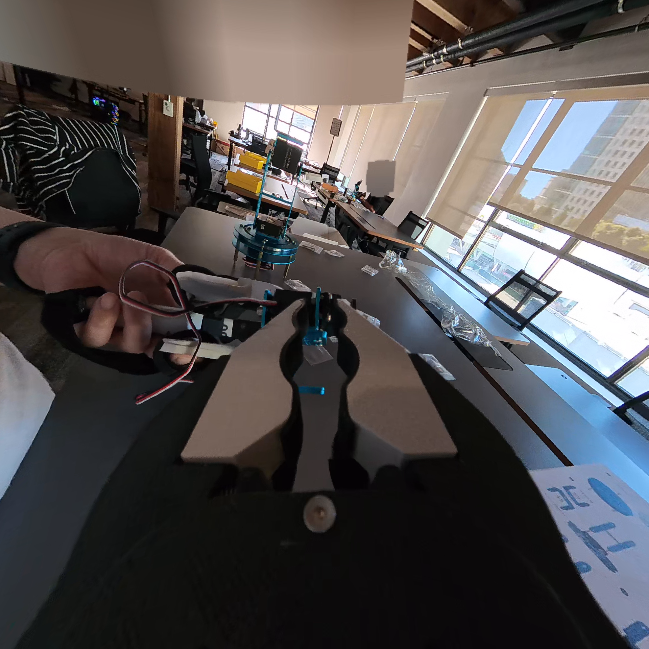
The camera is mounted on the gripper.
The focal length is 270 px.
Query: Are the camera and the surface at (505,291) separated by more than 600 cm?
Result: No.
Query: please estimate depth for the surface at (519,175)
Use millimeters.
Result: About 3713 mm.
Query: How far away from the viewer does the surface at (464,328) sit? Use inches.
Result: Looks like 25.2 in.
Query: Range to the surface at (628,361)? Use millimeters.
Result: Close to 2564 mm.
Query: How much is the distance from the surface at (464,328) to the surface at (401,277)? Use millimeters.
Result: 261 mm
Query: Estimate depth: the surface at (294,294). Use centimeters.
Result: About 17.0 cm from the camera.
